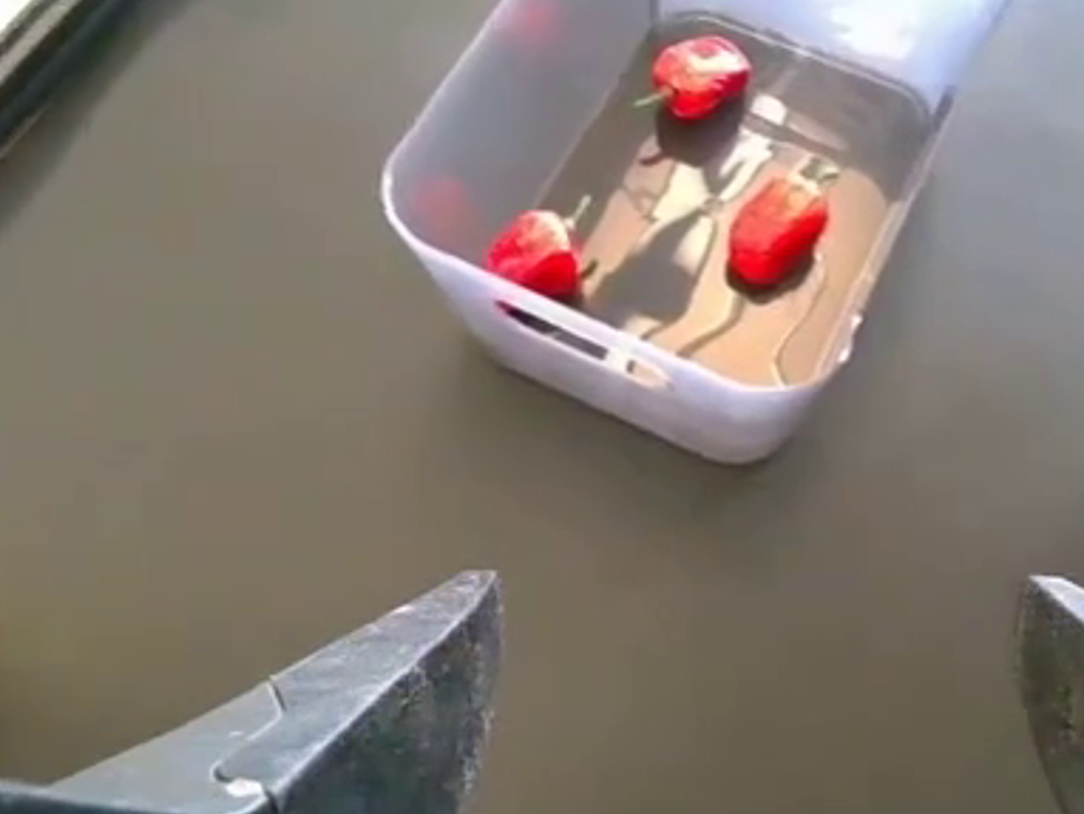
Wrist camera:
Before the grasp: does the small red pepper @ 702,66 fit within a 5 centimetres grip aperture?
yes
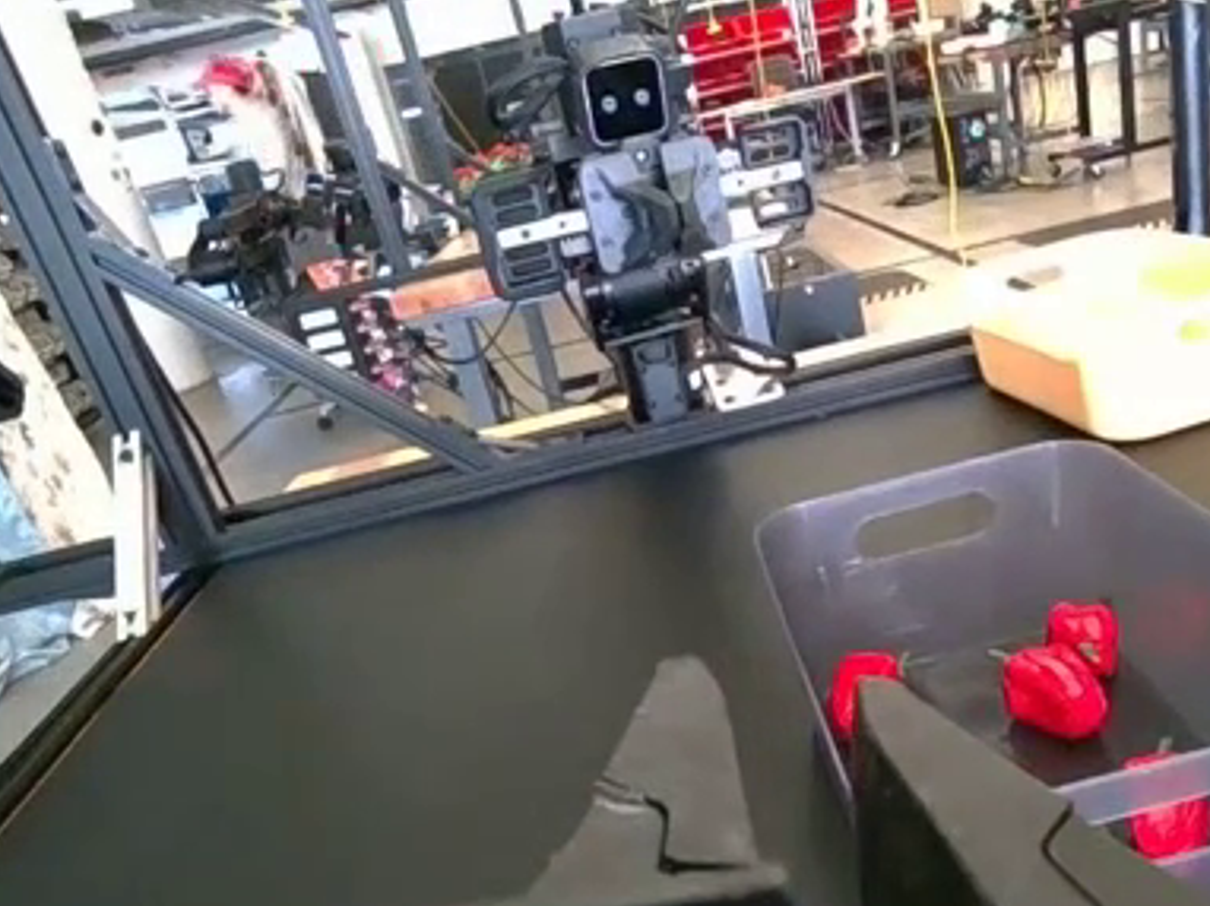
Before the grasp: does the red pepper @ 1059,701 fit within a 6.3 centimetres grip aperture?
yes
